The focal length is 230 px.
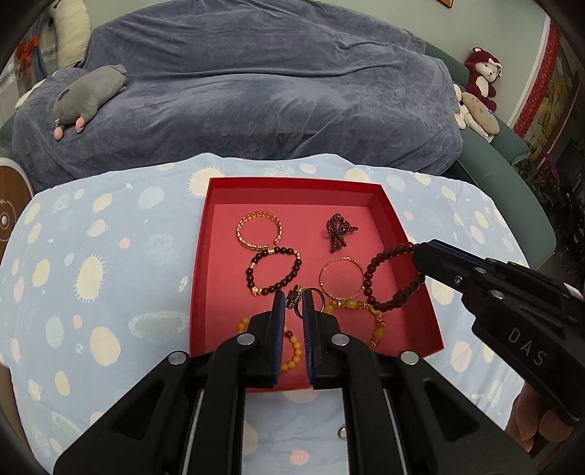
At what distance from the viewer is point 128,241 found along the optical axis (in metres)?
0.25

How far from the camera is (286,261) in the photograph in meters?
0.27

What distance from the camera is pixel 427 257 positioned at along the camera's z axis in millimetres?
117

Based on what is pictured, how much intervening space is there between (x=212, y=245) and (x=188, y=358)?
0.689ft

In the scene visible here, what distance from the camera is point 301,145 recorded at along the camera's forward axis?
2.534 feet

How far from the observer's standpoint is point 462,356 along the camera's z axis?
0.702 feet

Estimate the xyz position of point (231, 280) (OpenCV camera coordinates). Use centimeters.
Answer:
(-6.8, 4.8, 24.3)

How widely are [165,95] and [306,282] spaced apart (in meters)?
0.90

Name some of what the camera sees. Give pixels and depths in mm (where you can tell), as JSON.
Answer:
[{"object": "grey plush", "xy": [88, 95]}, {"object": "red box", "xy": [293, 186], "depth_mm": 297}, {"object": "blue cover", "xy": [256, 91], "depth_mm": 688}, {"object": "dark beaded bow", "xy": [338, 230], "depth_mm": 298}]

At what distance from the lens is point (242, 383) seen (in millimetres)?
62

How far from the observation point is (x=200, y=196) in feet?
1.02

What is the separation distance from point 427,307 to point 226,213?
0.28 m

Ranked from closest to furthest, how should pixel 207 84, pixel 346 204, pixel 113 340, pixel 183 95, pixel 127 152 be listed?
pixel 113 340 < pixel 346 204 < pixel 127 152 < pixel 183 95 < pixel 207 84

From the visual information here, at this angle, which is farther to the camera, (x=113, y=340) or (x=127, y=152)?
(x=127, y=152)

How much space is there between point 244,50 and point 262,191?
960mm

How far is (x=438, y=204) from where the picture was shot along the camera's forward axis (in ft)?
1.29

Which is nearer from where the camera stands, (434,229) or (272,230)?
(272,230)

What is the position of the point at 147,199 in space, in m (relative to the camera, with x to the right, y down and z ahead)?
(-0.224, -0.058, 0.292)
